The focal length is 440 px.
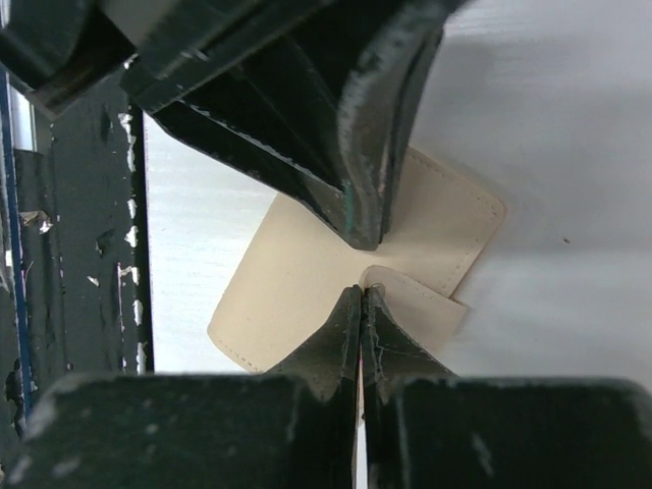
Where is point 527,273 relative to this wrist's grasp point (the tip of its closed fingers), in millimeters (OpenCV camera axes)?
(64, -6, 11)

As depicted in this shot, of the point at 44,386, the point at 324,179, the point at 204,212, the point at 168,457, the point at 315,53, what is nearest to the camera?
the point at 168,457

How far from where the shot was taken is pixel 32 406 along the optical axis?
0.729ft

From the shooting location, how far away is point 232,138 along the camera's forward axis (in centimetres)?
12.5

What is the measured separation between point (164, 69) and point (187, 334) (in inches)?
6.03

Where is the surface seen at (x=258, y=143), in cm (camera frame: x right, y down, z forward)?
(-1.6, -2.4, 10.8)

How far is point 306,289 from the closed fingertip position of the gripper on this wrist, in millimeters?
31

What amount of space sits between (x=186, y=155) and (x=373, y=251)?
89mm

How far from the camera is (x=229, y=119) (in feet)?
0.34

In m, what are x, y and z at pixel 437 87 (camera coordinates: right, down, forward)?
(0.042, -0.059, 0.161)

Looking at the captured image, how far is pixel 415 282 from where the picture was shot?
162 millimetres

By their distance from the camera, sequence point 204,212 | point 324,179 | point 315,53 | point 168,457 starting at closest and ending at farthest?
point 168,457 < point 315,53 < point 324,179 < point 204,212

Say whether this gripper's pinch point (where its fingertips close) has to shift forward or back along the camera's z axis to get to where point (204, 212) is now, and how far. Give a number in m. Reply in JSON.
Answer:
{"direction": "forward", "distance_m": 0.042}

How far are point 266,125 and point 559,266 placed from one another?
0.12 m

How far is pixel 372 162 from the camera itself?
0.10m

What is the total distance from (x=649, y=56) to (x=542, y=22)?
0.126 ft

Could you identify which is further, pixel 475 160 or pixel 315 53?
pixel 475 160

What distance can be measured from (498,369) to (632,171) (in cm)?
8.8

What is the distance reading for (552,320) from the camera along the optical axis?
160 millimetres

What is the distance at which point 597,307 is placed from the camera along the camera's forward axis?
0.509 feet

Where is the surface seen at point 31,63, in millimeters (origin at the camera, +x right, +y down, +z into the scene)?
(-56, -35, 89)

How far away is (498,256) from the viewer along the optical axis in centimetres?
16.2

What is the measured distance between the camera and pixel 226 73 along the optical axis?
0.10 metres

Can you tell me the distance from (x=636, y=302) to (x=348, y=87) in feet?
0.49

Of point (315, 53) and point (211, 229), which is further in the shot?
point (211, 229)

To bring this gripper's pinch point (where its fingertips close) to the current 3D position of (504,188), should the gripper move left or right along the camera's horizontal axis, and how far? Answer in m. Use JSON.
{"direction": "right", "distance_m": 0.055}

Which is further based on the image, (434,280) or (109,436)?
(434,280)
